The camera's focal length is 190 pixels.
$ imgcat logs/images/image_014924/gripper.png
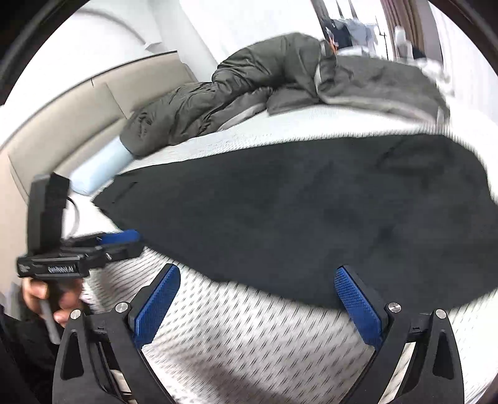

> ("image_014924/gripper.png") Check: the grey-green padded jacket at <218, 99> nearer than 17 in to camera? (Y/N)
N
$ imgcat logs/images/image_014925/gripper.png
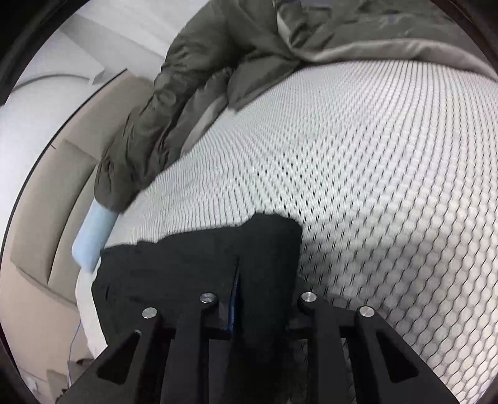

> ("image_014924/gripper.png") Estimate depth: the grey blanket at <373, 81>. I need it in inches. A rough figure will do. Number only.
19
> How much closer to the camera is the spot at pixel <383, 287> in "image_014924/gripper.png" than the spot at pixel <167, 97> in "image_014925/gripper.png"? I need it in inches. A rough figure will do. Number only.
12
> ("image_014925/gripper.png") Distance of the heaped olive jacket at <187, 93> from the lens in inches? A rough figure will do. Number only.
17
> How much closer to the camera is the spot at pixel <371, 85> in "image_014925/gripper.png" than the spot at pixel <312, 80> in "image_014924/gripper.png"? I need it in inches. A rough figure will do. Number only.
13
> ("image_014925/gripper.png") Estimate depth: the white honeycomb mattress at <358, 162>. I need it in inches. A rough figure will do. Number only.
6
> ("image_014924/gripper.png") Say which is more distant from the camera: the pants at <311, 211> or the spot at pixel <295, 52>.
spot at pixel <295, 52>
